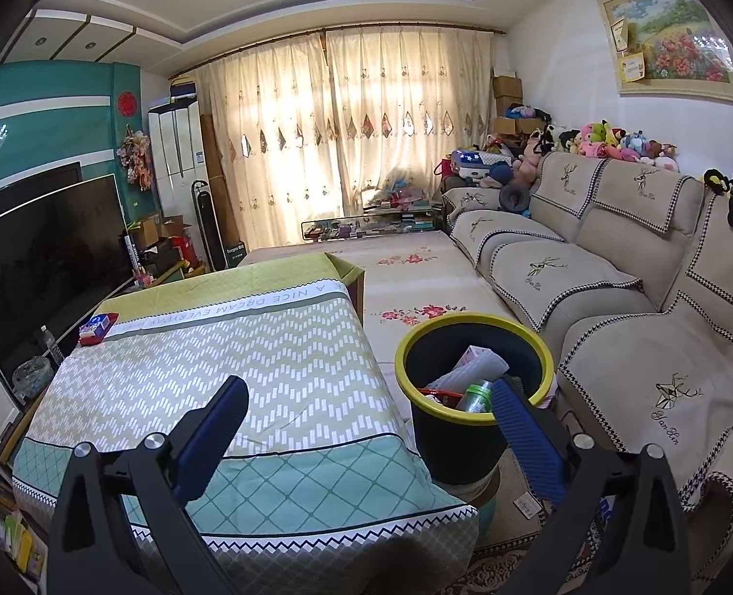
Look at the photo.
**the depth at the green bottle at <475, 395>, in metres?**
around 0.401 metres

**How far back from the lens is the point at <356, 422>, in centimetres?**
around 26.6 centimetres

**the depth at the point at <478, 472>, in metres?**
around 0.419 metres

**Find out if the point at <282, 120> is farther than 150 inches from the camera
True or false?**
false

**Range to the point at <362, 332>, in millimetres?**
around 411 millimetres

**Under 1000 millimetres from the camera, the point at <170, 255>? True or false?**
false

